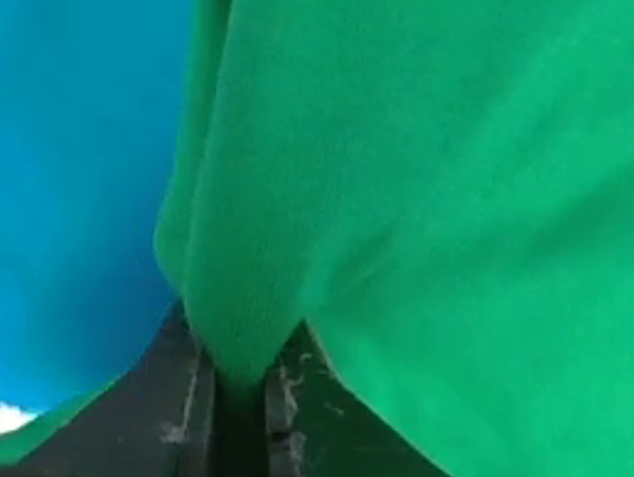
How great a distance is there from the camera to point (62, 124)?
222mm

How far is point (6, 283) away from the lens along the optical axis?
0.23m

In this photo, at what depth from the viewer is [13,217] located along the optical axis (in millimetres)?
227

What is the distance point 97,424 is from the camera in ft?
0.31

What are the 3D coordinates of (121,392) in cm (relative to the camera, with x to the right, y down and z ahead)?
(-2.1, 1.7, 10.4)

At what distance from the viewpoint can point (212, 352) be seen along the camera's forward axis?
0.380ft

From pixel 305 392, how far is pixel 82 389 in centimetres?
14.8

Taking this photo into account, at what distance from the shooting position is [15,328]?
0.768 feet

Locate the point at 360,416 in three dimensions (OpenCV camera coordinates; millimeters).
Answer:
(4, 18, 100)

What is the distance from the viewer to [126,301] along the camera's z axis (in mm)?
233

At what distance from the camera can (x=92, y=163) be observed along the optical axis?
0.23 meters

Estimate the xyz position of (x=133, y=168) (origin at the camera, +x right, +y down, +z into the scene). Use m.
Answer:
(-0.043, -0.017, 0.225)

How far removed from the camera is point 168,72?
0.720 ft
